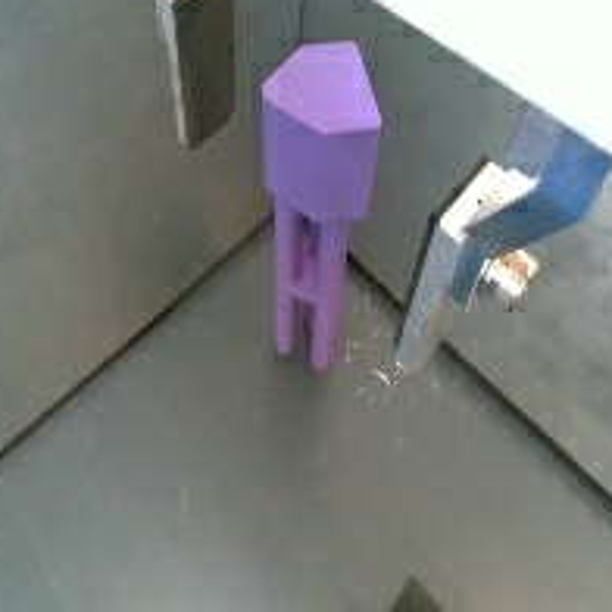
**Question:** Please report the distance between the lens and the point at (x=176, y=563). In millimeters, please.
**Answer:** Maybe 266 millimeters.

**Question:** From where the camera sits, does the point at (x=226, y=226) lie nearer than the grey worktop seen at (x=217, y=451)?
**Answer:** no

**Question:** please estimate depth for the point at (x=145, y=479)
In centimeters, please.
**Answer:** 29 centimeters or so.

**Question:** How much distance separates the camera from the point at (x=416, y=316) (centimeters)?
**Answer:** 12 centimeters from the camera.

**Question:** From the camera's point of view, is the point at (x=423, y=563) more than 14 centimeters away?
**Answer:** yes

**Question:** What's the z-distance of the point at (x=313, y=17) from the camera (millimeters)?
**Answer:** 392 millimeters, roughly.

